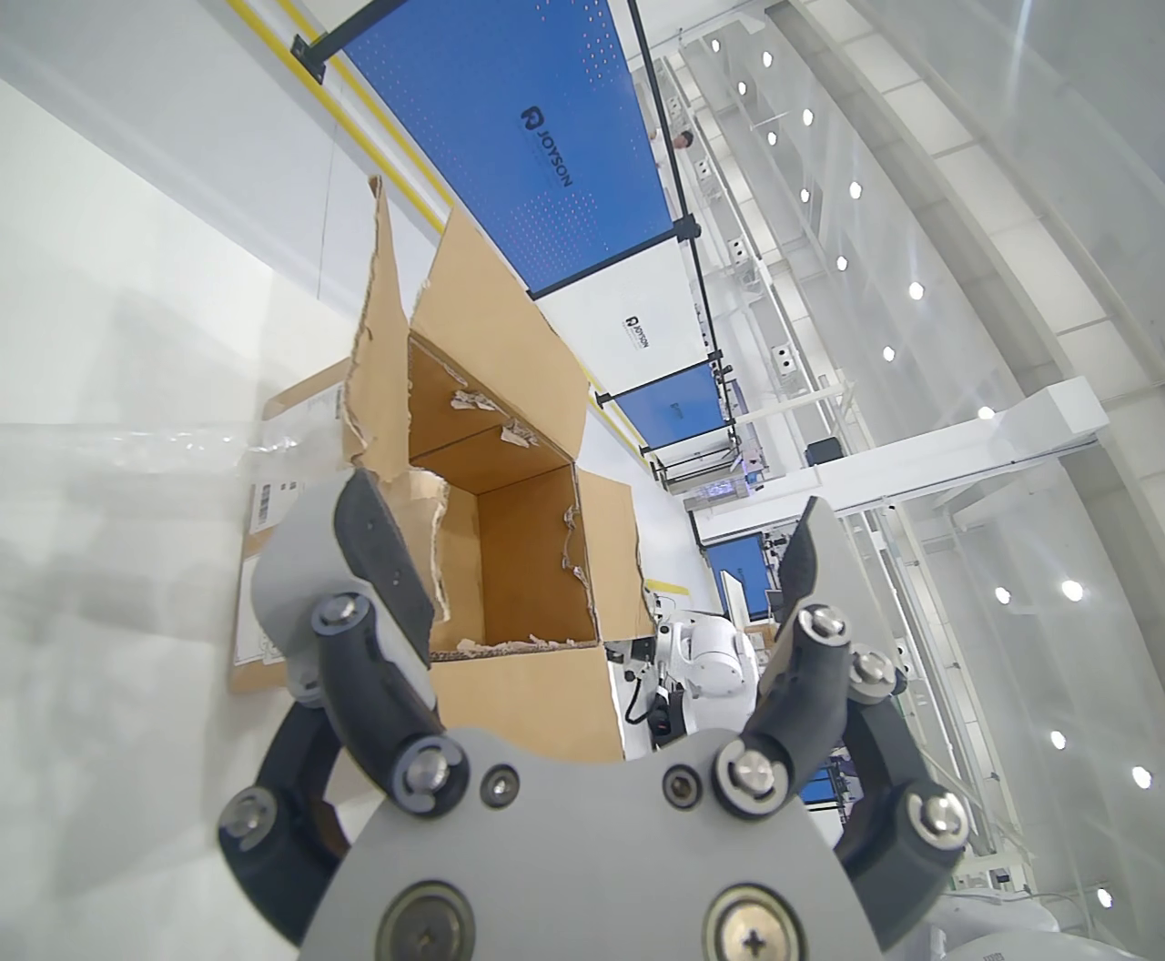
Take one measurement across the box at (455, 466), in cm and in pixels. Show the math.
Physical span ~ 46.1 cm
Endpoints: (263, 427), (632, 503)
Span in pixels = sqrt((632 - 263)**2 + (503 - 427)**2) = 377 px
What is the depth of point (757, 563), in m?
6.70
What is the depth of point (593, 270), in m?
2.59
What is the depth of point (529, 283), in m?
2.61
